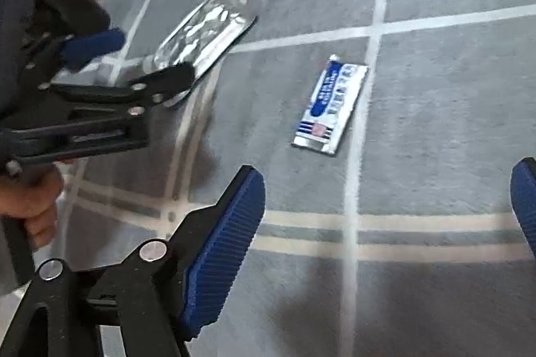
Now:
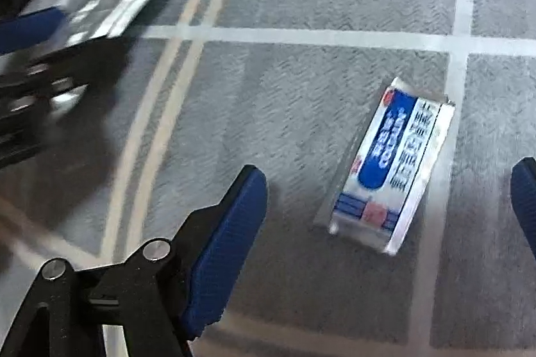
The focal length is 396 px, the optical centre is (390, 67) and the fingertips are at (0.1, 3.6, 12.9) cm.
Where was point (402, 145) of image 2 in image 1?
[334, 90]
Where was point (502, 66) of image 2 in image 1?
[402, 38]
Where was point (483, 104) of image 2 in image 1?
[388, 63]
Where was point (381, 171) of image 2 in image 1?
[322, 107]
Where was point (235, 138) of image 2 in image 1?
[246, 106]
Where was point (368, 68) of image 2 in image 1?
[322, 53]
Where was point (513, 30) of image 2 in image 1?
[411, 14]
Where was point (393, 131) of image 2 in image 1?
[330, 83]
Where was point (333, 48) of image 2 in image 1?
[301, 45]
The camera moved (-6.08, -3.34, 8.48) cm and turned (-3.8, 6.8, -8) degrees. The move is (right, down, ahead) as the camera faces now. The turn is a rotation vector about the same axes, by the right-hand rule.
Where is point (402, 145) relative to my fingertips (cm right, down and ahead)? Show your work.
Same point in image 1: (334, 90)
Lens distortion: small
Corrected for the turn = (334, 90) rotated by (3.8, -6.8, 8) degrees = (284, 52)
Disparity in x = 284 - 402 = -118 px
Pixels from centre = 284 - 390 = -106 px
Depth = (focal length × move right - pixels from centre × move ahead) / disparity = (396 × (-6.08) - (-106) × 8.48) / (-118) = (-2407.68 - (-898.88)) / (-118) = -1508.8 / (-118) = 12.8 cm
Right of the camera = (x - centre x) × depth / focal length = (402 - 390) × 12.8 / 396 = 0.4 cm
Down from the camera = (y - centre y) × depth / focal length = (145 - 67) × 12.8 / 396 = 2.5 cm
Offset = (right, down, depth) - fingertips = (0.4, 2.5, 12.8) - (0.1, 3.6, 12.9) = (0.3, -1.1, -0.1) cm
Would closing now pinch that exact spot? maybe
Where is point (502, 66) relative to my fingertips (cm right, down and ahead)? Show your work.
Same point in image 1: (402, 38)
Lens distortion: small
Corrected for the turn = (402, 38) rotated by (3.8, -6.8, 8) degrees = (361, 10)
Disparity in x = 361 - 502 = -141 px
Pixels from centre = 361 - 390 = -29 px
Depth = (focal length × move right - pixels from centre × move ahead) / disparity = (396 × (-6.08) - (-29) × 8.48) / (-141) = (-2407.68 - (-245.92)) / (-141) = -2161.76 / (-141) = 15.3 cm
Right of the camera ≈ 4.5 cm
Down from the camera ≈ 0.0 cm
Offset = (right, down, depth) - fingertips = (4.5, 0.0, 15.3) - (0.1, 3.6, 12.9) = (4.4, -3.6, 2.4) cm
Would closing now pinch that exact spot? no
